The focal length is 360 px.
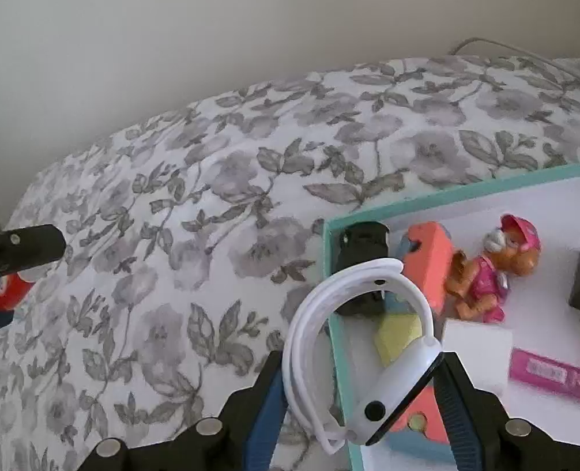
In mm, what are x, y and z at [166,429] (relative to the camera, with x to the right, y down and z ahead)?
(-107, 150, 243)

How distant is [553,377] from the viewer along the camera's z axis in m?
0.15

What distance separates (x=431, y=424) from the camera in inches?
6.41

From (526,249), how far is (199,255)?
0.28 meters

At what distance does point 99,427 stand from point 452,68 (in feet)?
1.84

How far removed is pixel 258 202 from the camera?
1.136 feet

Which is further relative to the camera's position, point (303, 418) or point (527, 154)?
point (527, 154)

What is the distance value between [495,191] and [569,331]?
4.72 inches

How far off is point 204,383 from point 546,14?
599 millimetres

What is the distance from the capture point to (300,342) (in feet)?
0.36

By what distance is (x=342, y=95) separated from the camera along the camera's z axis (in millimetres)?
411

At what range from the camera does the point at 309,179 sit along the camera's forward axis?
33.9 centimetres

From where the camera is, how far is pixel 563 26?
32.9cm

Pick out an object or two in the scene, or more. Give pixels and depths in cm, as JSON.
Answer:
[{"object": "tray", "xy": [554, 198], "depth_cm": 22.9}, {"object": "white watch", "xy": [362, 350], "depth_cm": 22.3}]

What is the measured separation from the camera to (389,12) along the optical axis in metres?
0.41

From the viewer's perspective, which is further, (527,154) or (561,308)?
(527,154)

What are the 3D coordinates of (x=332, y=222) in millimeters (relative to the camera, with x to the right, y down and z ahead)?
(31, -10, 259)
